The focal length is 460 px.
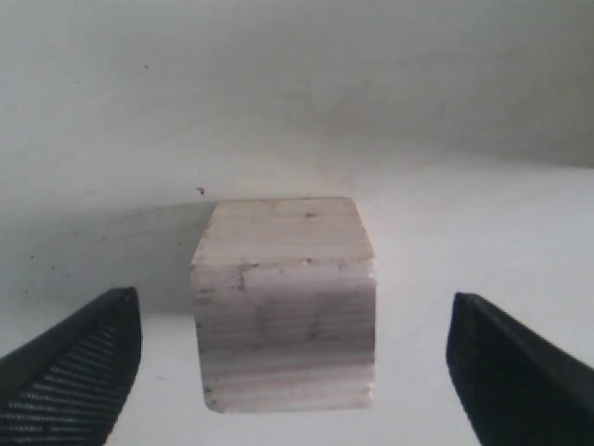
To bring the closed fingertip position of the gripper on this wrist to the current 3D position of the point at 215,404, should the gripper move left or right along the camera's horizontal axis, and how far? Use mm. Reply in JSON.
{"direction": "left", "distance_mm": 24}

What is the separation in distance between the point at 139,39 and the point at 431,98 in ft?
0.315

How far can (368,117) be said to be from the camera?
15.5cm

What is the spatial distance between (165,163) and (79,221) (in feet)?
0.130

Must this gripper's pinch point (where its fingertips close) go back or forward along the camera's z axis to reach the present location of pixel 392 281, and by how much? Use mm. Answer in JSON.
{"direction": "forward", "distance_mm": 57}

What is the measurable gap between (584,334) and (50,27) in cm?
22.5

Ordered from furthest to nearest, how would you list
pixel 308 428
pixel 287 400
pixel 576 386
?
pixel 308 428, pixel 287 400, pixel 576 386

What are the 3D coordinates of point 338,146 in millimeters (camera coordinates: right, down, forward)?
(15, -19, 158)

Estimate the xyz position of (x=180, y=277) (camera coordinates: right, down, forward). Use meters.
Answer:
(-0.044, 0.029, 0.174)

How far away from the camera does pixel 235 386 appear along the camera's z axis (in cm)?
13.0

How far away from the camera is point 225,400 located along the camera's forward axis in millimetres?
131

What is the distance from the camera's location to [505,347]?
0.304 feet

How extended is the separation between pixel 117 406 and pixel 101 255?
76 millimetres

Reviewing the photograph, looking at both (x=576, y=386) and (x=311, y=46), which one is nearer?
(x=576, y=386)

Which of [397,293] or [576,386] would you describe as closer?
[576,386]

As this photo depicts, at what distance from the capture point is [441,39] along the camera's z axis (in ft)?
0.481

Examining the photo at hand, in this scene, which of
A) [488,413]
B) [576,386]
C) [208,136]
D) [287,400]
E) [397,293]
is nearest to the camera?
[576,386]

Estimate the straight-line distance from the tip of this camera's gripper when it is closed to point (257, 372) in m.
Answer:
0.022

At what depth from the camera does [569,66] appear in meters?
0.150

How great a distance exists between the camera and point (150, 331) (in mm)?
183

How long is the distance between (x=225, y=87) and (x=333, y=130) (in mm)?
39

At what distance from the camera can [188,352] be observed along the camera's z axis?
186 millimetres

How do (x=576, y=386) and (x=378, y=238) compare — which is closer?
(x=576, y=386)

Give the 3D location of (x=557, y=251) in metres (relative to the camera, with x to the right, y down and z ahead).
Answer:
(0.098, 0.018, 0.173)

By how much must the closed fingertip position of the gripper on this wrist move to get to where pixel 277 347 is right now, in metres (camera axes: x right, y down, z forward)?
(-0.006, 0.008, 0.006)

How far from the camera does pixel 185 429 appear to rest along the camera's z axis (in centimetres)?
20.0

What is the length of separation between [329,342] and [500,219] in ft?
0.277
